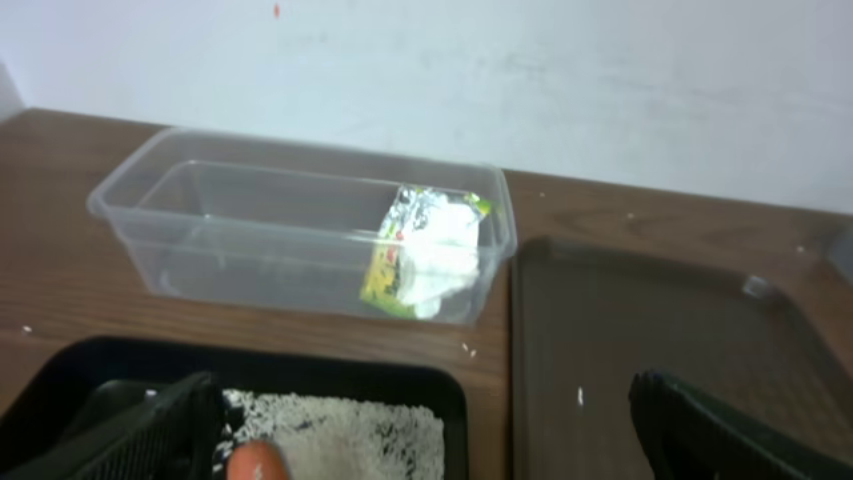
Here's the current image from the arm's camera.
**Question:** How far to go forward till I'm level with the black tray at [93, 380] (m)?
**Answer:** About 0.152 metres.

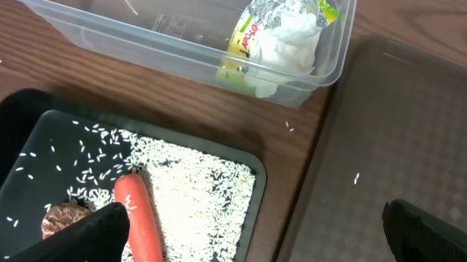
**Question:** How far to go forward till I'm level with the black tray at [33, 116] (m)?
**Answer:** About 0.190 metres.

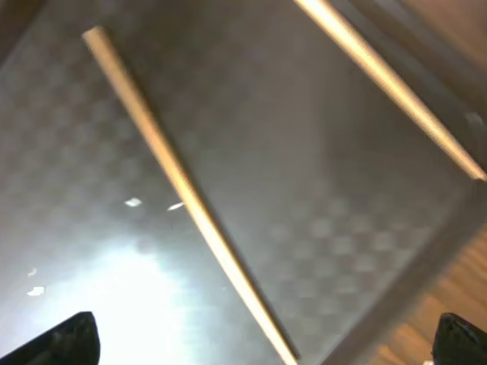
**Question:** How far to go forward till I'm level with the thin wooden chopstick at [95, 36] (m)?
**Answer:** About 0.178 metres.

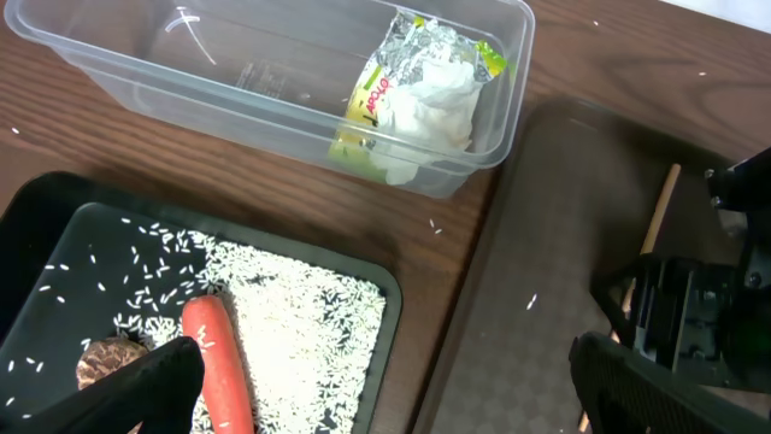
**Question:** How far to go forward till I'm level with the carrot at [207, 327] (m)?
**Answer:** About 0.127 metres.

